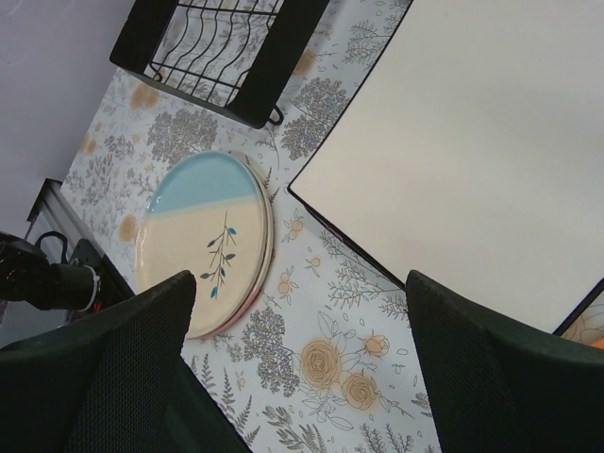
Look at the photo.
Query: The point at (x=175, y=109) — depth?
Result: Roughly 0.523 m from the viewpoint.
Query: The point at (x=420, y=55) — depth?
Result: Roughly 0.277 m from the viewpoint.
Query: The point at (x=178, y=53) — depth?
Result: Roughly 0.541 m from the viewpoint.
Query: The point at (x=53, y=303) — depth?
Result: Roughly 0.473 m from the viewpoint.
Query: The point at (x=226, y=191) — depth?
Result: Roughly 0.400 m from the viewpoint.
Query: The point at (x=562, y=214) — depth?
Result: Roughly 0.207 m from the viewpoint.
